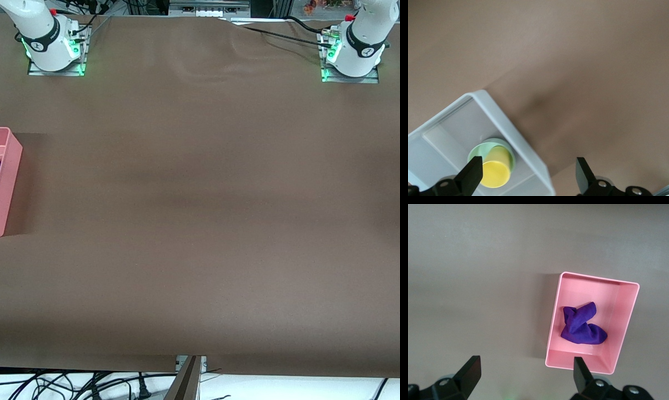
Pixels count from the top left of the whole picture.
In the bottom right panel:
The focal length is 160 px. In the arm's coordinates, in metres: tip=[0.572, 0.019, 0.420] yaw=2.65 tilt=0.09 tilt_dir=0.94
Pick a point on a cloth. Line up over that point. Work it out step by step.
Cloth: at (582, 327)
Spot straight below the gripper: (536, 294)
Gap right in the picture ≈ 0.164 m
Gap up in the picture ≈ -0.111 m
Picture right, in the arm's axes = (cos(yaw), sin(yaw)) = (cos(2.65), sin(2.65)) = (-0.882, 0.472)
Picture up, in the arm's axes = (-sin(yaw), cos(yaw)) = (-0.472, -0.882)
Move = gap right * picture right + gap up * picture up = 0.164 * (-0.882, 0.472) + (-0.111) * (-0.472, -0.882) = (-0.092, 0.175) m
Target = tip + move = (0.572, 0.019) + (-0.092, 0.175) = (0.480, 0.194) m
Length of the move = sqrt((-0.092)^2 + 0.175^2) = 0.198 m
Lined up already (within 0.02 m)? 0.198 >= 0.02, so no
